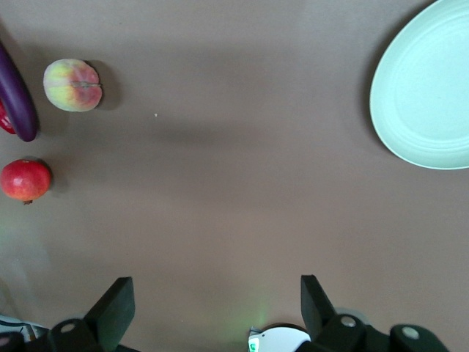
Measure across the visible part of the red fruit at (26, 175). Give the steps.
Actual size ≈ 7.6 cm
Endpoints: (16, 198), (34, 160)
Apparent size = √((34 - 16)² + (198 - 160)²) = 42 px
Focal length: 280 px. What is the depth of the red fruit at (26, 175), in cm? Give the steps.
Depth = focal length · actual size / apparent size = 280 · 7.6 / 42 = 50.7 cm
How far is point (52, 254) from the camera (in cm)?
69.4
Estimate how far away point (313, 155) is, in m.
0.452
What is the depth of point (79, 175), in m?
0.563
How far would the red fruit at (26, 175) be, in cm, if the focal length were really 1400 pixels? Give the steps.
Depth = focal length · actual size / apparent size = 1400 · 7.6 / 42 = 253.3 cm
